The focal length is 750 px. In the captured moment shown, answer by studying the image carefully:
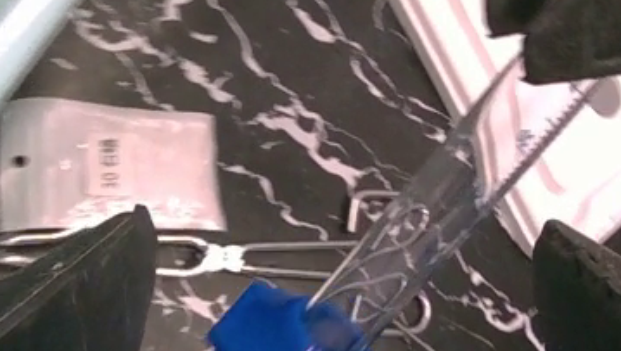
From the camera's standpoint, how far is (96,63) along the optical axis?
349 millimetres

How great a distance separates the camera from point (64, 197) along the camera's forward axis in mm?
318

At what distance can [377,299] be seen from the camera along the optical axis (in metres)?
0.193

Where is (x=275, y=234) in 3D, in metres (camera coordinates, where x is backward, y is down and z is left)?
(-0.374, 0.029, 0.017)

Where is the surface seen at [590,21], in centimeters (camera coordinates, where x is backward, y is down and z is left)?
(-14.2, -3.0, -5.5)

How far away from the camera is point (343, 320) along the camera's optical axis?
0.197 m

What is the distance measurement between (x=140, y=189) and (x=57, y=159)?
3.7 cm

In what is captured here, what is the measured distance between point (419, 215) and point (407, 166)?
230 millimetres

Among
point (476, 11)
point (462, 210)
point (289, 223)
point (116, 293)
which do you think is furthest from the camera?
point (476, 11)

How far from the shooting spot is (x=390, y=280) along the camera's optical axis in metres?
0.191

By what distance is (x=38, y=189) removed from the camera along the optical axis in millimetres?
316

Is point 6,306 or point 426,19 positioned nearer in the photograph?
point 6,306

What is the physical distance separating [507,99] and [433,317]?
0.817 feet

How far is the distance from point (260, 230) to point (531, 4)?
229 millimetres

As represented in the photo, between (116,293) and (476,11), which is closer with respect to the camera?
(116,293)

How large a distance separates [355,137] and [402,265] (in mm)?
220

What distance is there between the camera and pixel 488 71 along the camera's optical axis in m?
0.440

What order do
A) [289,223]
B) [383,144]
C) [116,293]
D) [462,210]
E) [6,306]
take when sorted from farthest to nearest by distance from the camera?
[383,144] → [289,223] → [462,210] → [116,293] → [6,306]

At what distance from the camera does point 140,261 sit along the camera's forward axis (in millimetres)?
146

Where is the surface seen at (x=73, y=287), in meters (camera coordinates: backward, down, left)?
(-0.112, 0.016, 0.034)

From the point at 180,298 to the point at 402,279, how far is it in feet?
0.589

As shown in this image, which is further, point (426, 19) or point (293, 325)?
point (426, 19)

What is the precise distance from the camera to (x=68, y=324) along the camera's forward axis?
0.109 m
